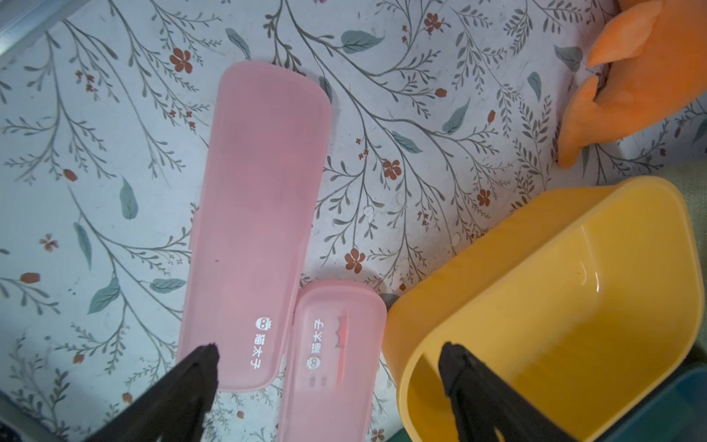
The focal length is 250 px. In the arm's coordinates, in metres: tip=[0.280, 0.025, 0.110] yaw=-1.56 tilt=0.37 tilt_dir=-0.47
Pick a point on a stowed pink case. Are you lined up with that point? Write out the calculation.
Stowed pink case: at (268, 144)
Going straight down, the gripper lands at: (313, 267)
Error right in the image ≈ -0.030 m
Error up in the image ≈ 0.088 m
Image right, in the arm's axes = (cos(yaw), sin(yaw)) = (cos(-1.56), sin(-1.56)) = (0.011, -1.000)
Image up, in the arm's axes = (-sin(yaw), cos(yaw)) = (1.000, 0.011)
Move = error right × image right + error up × image up = -0.030 × (0.011, -1.000) + 0.088 × (1.000, 0.011) = (0.088, 0.031) m
Target = tip + move = (0.280, 0.025) + (0.088, 0.031) = (0.368, 0.056) m
Length of the move = √(0.088² + 0.031²) = 0.093 m
Lined up (within 0.02 m)? 0.093 ≥ 0.02, so no
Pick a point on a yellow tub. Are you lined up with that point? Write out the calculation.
Yellow tub: at (570, 298)
Going straight down, the gripper lands at: (313, 267)
Error right in the image ≈ 0.253 m
Error up in the image ≈ -0.044 m
Image right, in the arm's axes = (cos(yaw), sin(yaw)) = (cos(-1.56), sin(-1.56)) = (0.011, -1.000)
Image up, in the arm's axes = (-sin(yaw), cos(yaw)) = (1.000, 0.011)
Move = error right × image right + error up × image up = 0.253 × (0.011, -1.000) + (-0.044) × (1.000, 0.011) = (-0.041, -0.253) m
Target = tip + move = (0.280, 0.025) + (-0.041, -0.253) = (0.239, -0.228) m
Length of the move = √((-0.041)² + (-0.253)²) = 0.256 m
Lined up (within 0.02 m)? 0.256 ≥ 0.02, so no
